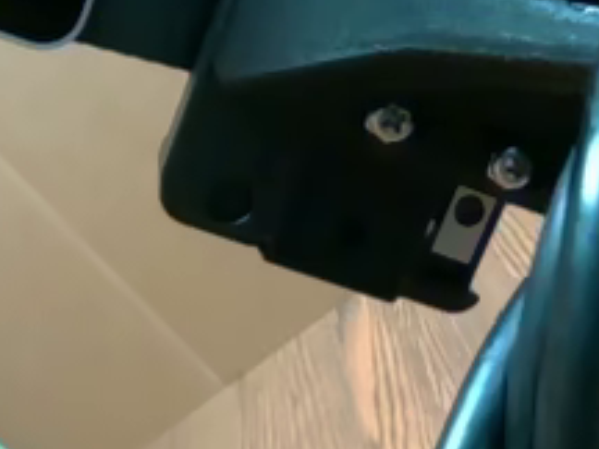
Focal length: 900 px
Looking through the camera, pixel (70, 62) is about 32.5 inches away.
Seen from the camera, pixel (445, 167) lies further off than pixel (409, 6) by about 2.0 inches.
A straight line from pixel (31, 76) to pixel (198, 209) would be 28.4 inches long.
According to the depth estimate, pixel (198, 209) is 5.9 inches from the camera.
